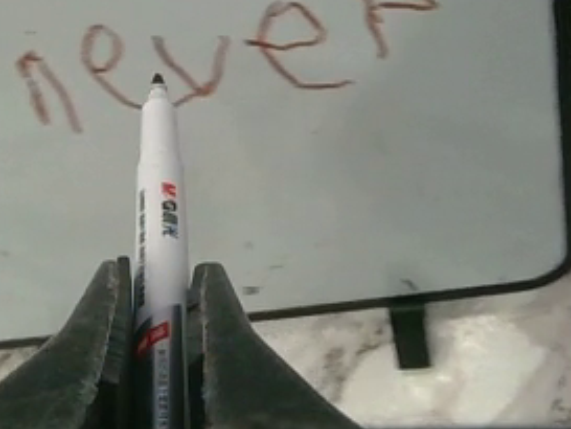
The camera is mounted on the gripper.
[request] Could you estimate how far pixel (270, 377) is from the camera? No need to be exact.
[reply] Around 9 centimetres
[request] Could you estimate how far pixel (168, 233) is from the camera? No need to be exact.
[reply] Around 15 centimetres
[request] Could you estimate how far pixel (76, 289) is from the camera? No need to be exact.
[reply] Around 31 centimetres
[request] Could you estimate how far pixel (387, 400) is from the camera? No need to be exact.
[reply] Around 32 centimetres
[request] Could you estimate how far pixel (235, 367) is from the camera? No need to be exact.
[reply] Around 10 centimetres
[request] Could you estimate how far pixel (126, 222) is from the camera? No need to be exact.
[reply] Around 28 centimetres
